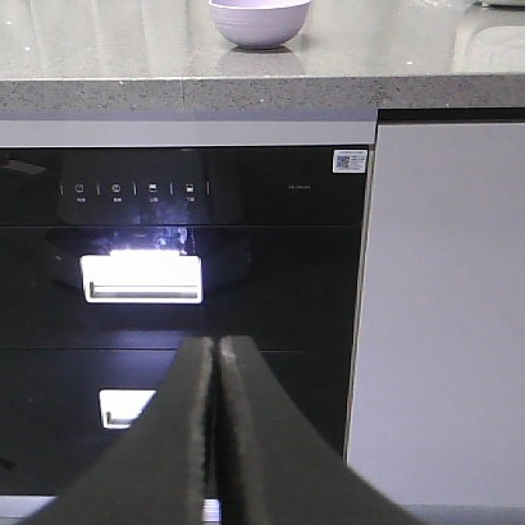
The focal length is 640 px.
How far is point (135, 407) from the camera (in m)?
1.001
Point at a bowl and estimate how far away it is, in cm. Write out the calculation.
Location: (258, 21)
Endpoints: (214, 20), (304, 20)
Size in pixels = 304 - 214 = 90 px
True size ~ 11.5 cm
Distance from the camera = focal length * true size / size in pixels = 640 * 11.5 / 90 = 81.8 cm
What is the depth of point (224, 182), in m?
0.810
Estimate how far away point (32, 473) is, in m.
1.083
